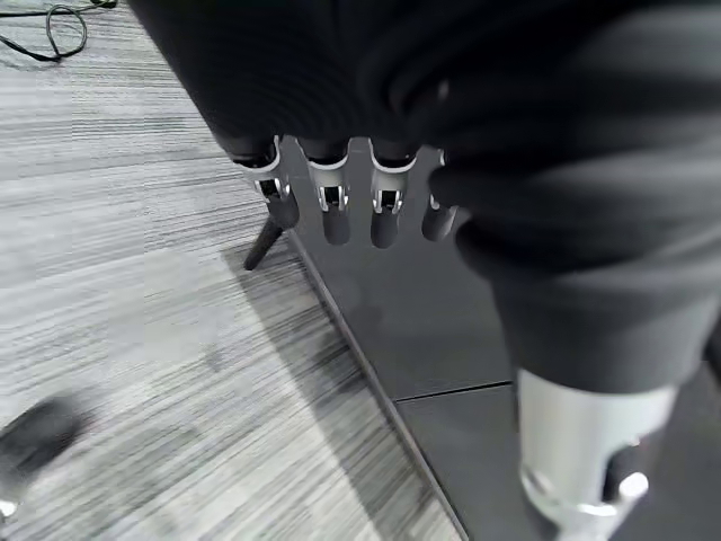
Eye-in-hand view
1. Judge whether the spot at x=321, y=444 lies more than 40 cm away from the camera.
Yes.
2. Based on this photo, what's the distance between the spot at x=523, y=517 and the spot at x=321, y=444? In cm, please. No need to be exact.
35 cm.
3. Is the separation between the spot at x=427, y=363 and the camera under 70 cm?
Yes.
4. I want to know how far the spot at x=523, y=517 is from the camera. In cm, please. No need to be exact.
41 cm.
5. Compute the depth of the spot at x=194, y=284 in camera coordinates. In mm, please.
610 mm.
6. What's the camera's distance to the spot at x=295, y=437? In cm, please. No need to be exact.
61 cm.
